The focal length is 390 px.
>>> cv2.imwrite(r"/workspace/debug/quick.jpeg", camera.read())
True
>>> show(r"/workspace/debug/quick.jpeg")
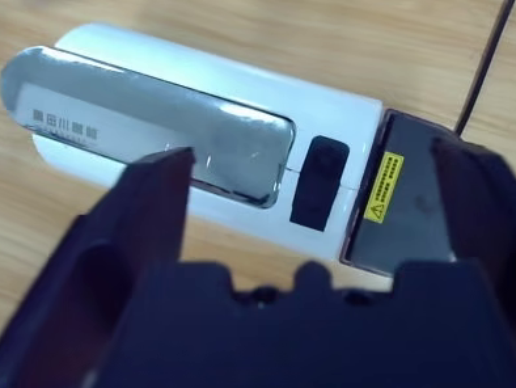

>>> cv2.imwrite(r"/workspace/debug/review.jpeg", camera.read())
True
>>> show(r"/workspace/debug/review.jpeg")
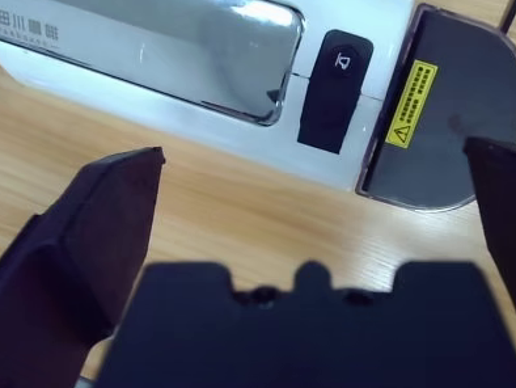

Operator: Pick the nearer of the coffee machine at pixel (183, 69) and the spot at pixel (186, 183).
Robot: The coffee machine at pixel (183, 69)
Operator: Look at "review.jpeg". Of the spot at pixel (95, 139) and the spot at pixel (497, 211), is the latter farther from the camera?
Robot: No
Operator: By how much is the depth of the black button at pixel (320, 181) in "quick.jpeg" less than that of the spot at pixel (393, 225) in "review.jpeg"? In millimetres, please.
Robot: 185 millimeters
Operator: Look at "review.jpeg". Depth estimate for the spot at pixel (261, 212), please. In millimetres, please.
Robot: Around 417 millimeters
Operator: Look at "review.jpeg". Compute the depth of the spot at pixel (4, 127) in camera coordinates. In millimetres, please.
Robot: Around 479 millimeters
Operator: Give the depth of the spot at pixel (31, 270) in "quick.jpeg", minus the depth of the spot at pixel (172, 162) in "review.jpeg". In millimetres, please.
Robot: 87 millimeters
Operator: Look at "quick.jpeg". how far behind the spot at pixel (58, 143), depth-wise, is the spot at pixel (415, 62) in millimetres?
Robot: Around 141 millimeters
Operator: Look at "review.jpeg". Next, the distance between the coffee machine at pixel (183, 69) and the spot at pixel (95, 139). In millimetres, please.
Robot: Around 316 millimeters
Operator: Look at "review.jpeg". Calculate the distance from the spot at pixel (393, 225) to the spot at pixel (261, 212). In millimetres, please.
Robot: Around 138 millimeters
